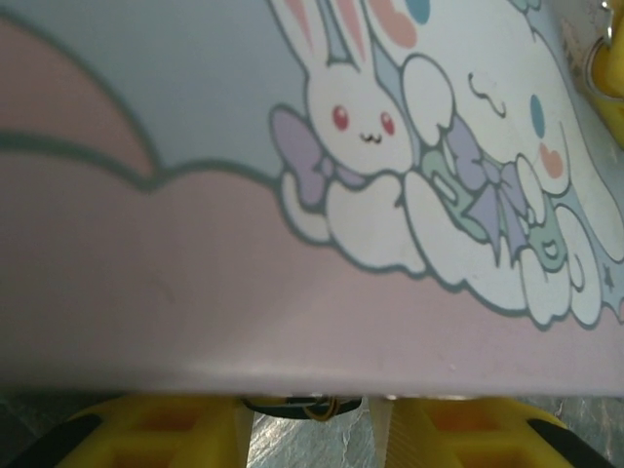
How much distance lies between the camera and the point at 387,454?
0.08m

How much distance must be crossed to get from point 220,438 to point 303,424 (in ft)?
0.18

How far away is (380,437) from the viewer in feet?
0.28

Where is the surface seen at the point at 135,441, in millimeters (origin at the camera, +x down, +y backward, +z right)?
(32, -58, -26)

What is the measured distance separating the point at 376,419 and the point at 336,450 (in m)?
0.04

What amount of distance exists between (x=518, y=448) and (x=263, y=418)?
0.07 metres

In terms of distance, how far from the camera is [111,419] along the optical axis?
64 millimetres

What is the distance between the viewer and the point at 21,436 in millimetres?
74

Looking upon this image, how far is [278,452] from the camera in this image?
10.6cm

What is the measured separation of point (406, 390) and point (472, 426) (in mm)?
23

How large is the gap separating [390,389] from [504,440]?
2.2 centimetres

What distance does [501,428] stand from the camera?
0.06m

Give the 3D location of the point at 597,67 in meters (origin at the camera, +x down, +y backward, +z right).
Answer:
(-0.035, -0.080, 0.061)

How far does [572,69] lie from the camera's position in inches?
3.49

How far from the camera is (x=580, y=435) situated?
0.23 meters

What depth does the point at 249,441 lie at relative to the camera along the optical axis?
0.290ft

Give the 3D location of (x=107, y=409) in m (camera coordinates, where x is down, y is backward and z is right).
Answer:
(0.031, -0.067, -0.035)
